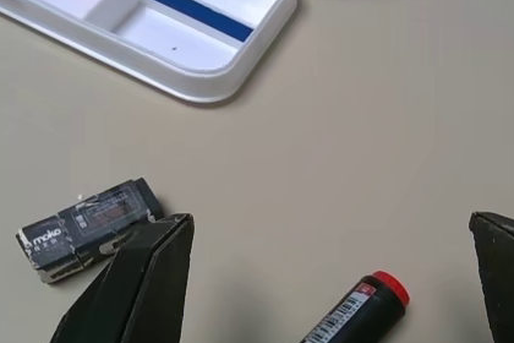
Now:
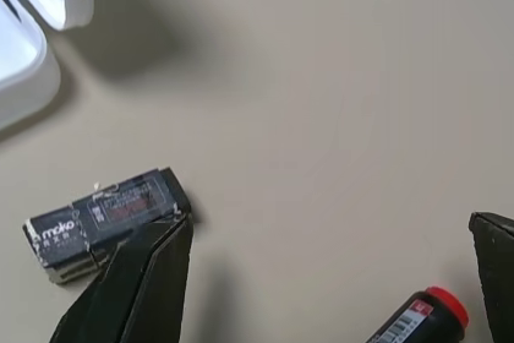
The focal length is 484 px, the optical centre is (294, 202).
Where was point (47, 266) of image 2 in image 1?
[38, 268]
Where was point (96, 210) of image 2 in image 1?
[79, 218]
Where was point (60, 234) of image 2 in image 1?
[49, 240]
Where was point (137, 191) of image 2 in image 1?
[115, 200]
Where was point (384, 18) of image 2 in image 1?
[336, 34]
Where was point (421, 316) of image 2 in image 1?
[365, 297]
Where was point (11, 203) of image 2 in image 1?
[4, 216]
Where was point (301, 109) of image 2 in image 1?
[260, 120]
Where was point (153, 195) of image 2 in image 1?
[129, 202]
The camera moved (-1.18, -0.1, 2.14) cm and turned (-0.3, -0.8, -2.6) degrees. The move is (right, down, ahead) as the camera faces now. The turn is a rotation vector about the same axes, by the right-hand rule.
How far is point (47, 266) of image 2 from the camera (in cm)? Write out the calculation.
Same point in image 1: (38, 268)
Lens distortion: small
Corrected for the turn = (38, 268) rotated by (0.3, 0.8, 2.6) degrees = (44, 254)
Parallax in y = 254 − 266 = -12 px
Pixels from centre = 254 − 202 = 52 px
Depth = (focal length × move down − pixels from centre × move ahead) / parallax = (484 × (-0.1) − 52 × 2.14) / (-12) = (-48.4 − 111.28) / (-12) = -159.68 / (-12) = 13.3 cm
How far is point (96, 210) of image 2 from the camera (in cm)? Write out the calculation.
Same point in image 1: (79, 218)
Lens distortion: small
Corrected for the turn = (79, 218) rotated by (0.3, 0.8, 2.6) degrees = (87, 206)
Parallax in x = 87 − 96 = -9 px, too small to triangulate
Estimated depth ≈ 13.4 cm
